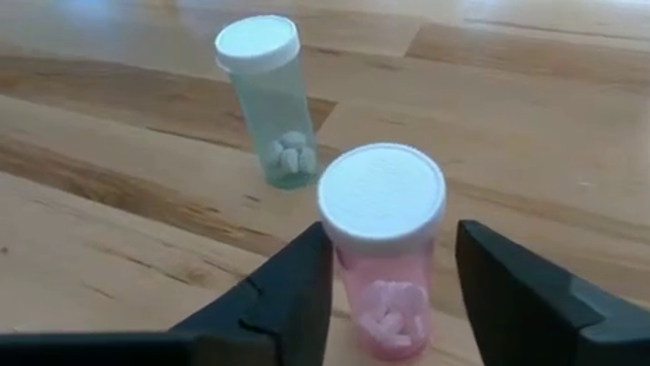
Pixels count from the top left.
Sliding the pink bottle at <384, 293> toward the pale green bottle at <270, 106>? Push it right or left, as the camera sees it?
left
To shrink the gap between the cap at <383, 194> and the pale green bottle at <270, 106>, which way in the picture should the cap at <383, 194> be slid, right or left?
left
